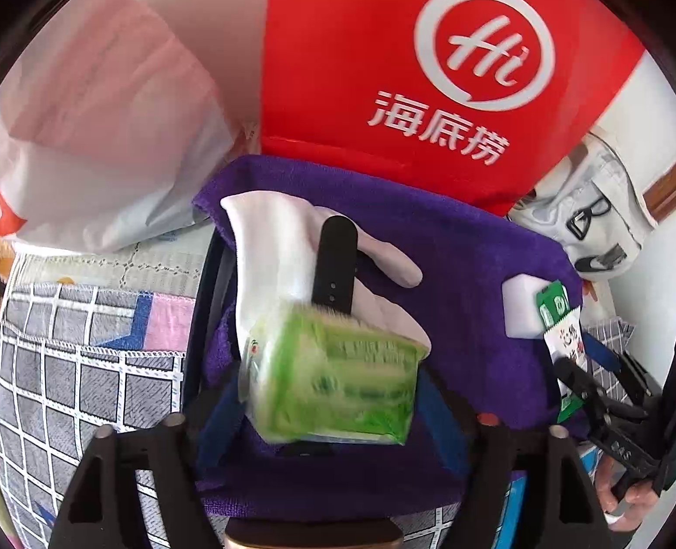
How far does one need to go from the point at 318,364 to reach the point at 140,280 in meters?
0.14

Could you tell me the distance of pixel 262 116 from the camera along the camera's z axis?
144 mm

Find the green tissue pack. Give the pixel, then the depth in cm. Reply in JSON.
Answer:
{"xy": [331, 381], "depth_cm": 9.7}

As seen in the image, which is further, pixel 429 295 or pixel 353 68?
pixel 429 295

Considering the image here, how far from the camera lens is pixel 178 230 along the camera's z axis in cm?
16.7

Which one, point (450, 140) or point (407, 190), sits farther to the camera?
point (407, 190)

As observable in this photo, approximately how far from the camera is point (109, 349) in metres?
0.12

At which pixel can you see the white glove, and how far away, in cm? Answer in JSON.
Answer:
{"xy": [275, 254], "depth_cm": 12.0}

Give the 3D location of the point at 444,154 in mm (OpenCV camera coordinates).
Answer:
(73, -84, 161)

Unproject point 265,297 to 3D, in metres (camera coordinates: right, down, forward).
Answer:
(-0.033, 0.010, 0.119)

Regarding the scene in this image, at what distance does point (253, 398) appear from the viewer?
94 millimetres

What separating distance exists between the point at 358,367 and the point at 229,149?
0.539 feet

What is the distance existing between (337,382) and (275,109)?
0.505ft

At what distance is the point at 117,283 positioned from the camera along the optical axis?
139mm

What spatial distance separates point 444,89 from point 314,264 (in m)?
0.12

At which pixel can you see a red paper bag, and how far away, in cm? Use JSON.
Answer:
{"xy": [423, 80], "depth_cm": 11.3}

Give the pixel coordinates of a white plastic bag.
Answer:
[96, 124]

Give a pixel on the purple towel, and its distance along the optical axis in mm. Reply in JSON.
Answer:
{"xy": [466, 298], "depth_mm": 195}

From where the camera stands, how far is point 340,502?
9.7cm

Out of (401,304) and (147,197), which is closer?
(147,197)

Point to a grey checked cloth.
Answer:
(74, 363)

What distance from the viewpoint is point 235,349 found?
120 mm

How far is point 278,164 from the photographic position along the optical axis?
0.17 m
